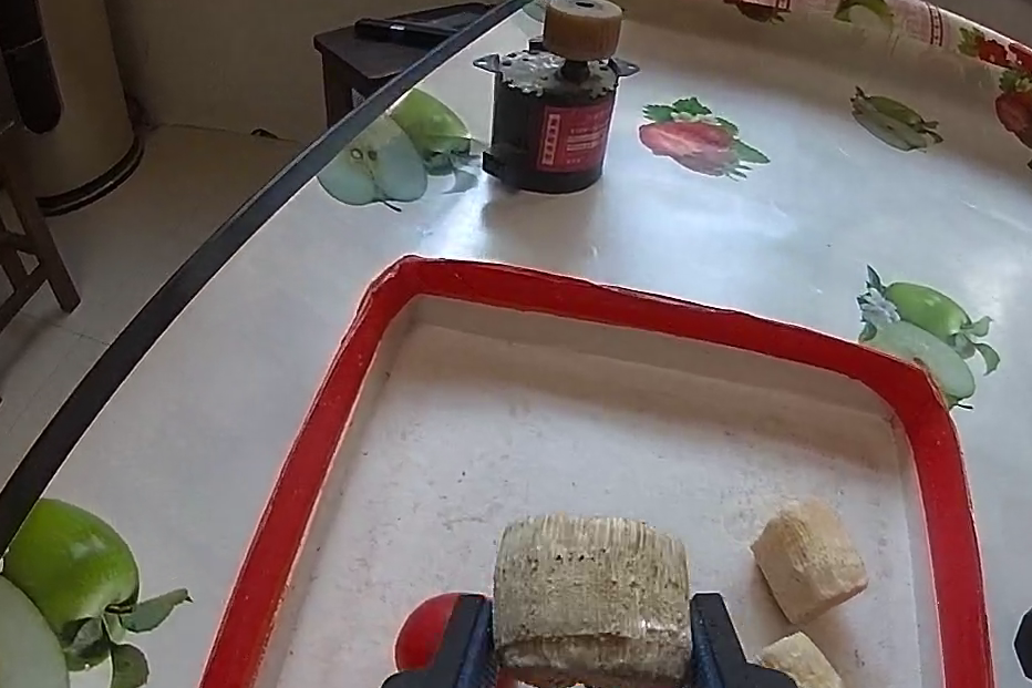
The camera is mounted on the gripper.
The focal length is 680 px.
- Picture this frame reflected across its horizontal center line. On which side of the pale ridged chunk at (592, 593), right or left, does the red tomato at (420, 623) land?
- Left
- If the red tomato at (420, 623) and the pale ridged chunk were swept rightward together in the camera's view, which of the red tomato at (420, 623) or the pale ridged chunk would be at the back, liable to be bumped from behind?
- The red tomato
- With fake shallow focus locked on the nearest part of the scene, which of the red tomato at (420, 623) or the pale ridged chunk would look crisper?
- The pale ridged chunk
